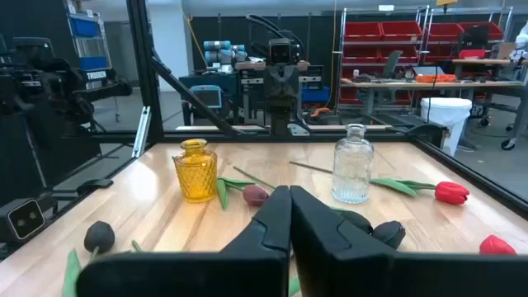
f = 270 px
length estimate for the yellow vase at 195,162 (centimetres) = 10.7
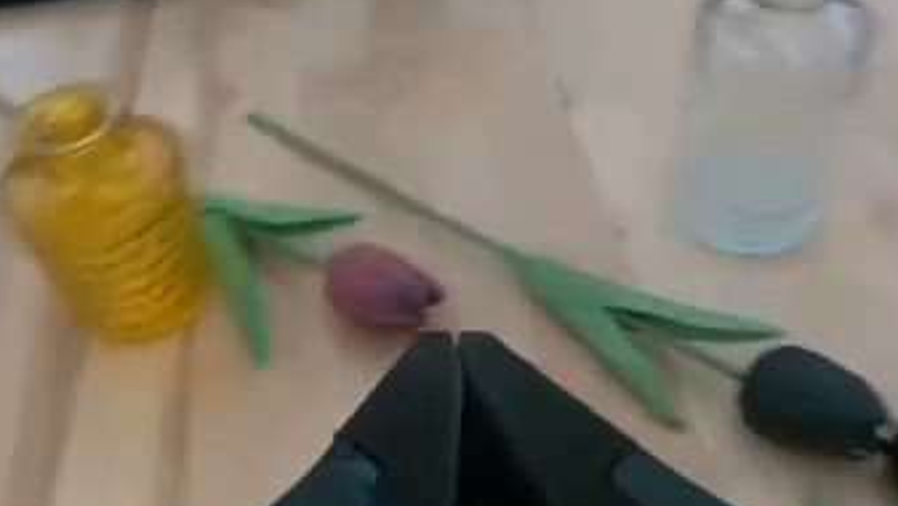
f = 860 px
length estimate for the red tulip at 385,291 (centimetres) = 4.4
